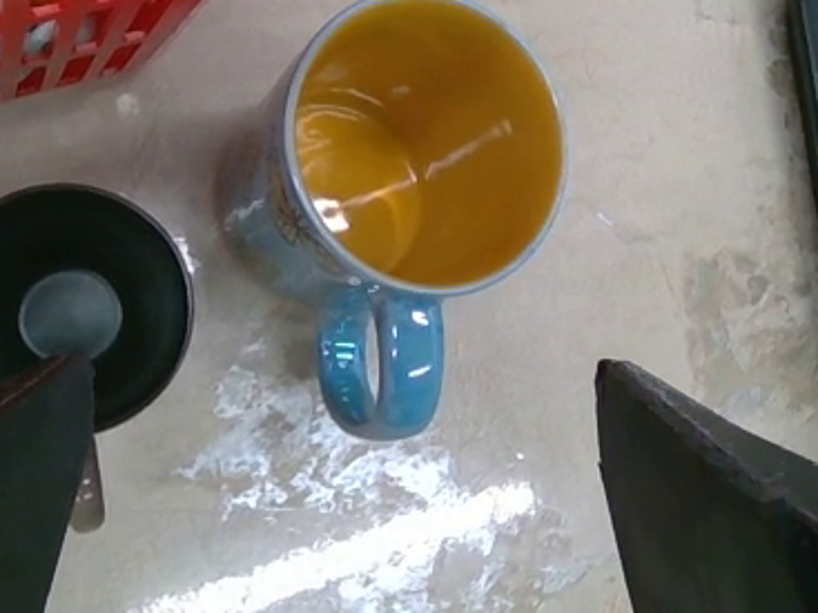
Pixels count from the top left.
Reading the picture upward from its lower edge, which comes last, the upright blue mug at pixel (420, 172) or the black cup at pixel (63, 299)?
The upright blue mug.

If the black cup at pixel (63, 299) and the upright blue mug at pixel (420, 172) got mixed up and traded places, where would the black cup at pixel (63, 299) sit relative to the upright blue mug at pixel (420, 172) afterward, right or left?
Right.

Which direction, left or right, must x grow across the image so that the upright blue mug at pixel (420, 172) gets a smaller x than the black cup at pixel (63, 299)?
Left.

